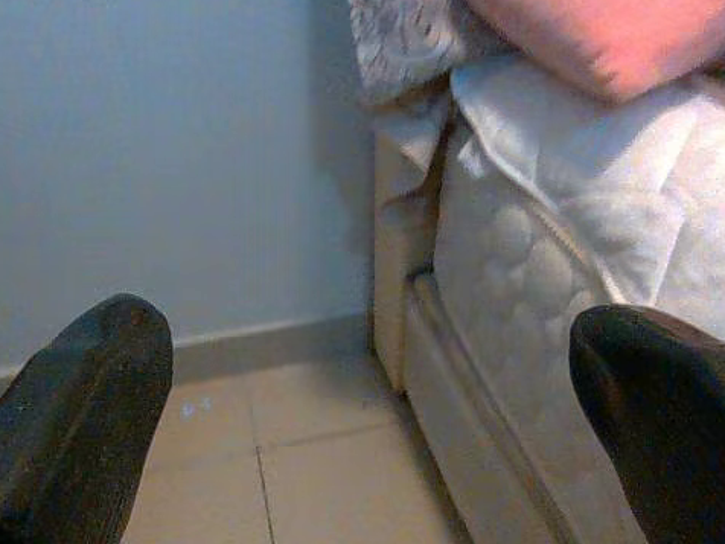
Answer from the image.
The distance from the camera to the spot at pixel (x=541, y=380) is 50.7 cm.
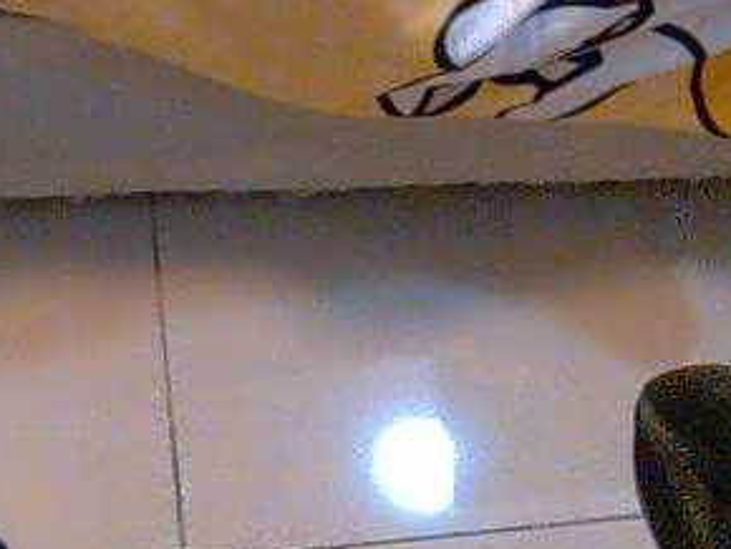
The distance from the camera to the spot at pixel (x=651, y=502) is 10.5 cm.
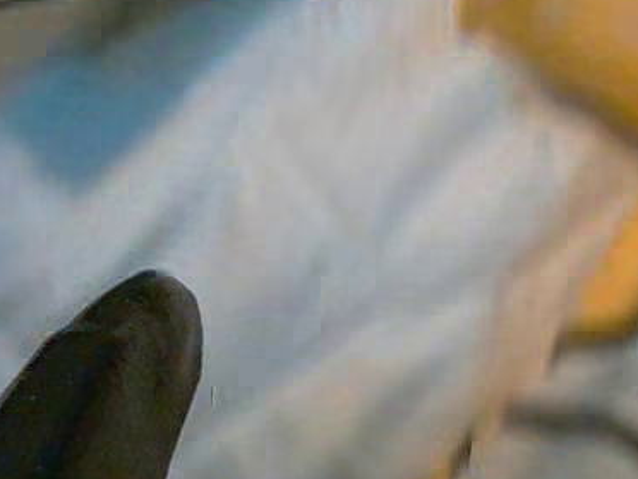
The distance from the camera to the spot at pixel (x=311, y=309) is 21.6 cm.
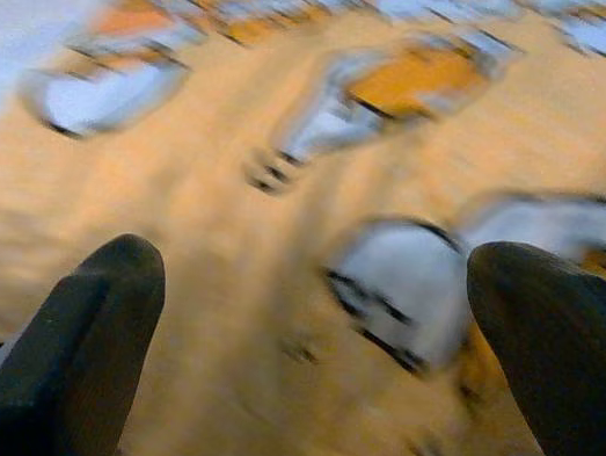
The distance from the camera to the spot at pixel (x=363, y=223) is 27.9 cm.
